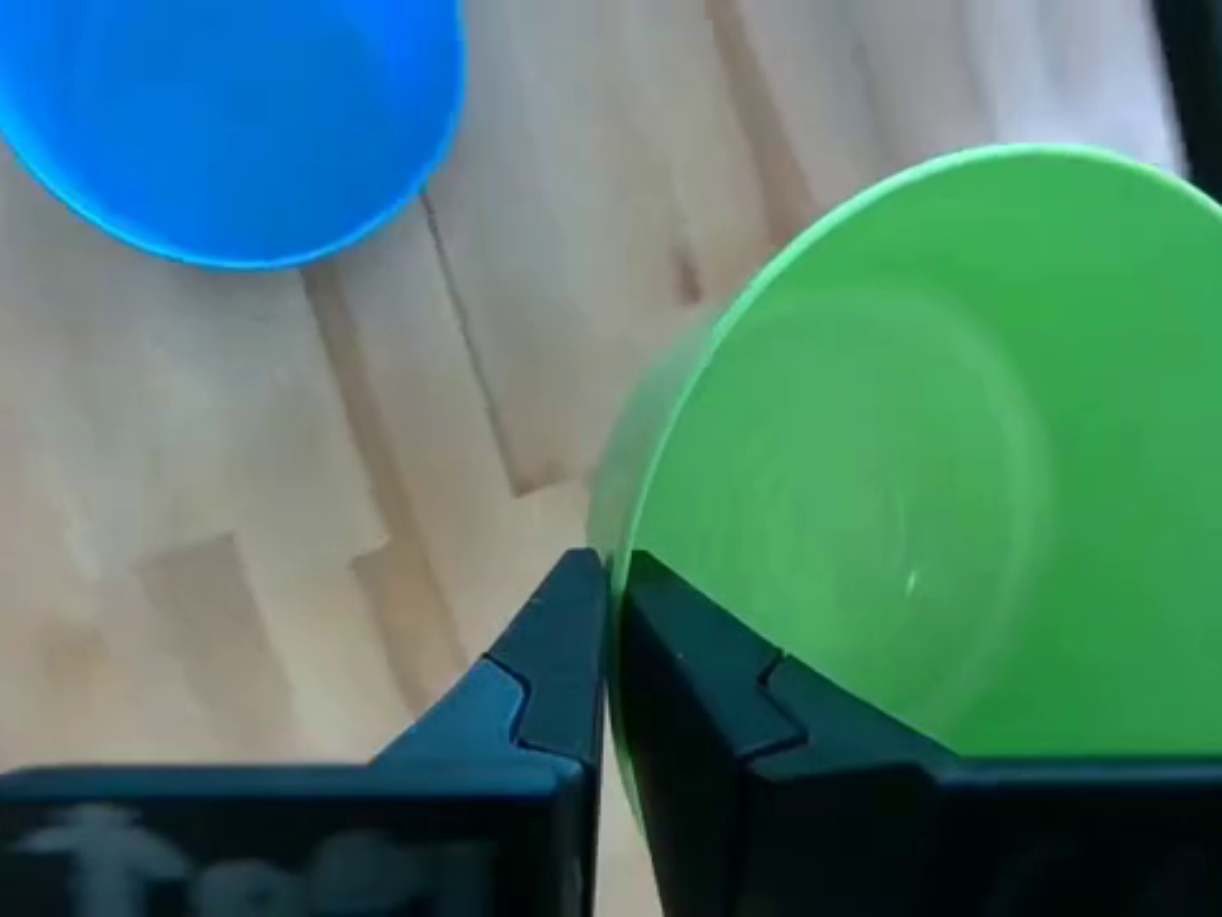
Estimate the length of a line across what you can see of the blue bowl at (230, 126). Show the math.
Physical size ≈ 10.7 cm
Edge pixels: (3, 133), (451, 133)
Apparent size = 451 - 3 = 448 px
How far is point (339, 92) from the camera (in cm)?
25.6
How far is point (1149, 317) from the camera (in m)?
0.13
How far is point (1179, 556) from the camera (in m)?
0.14
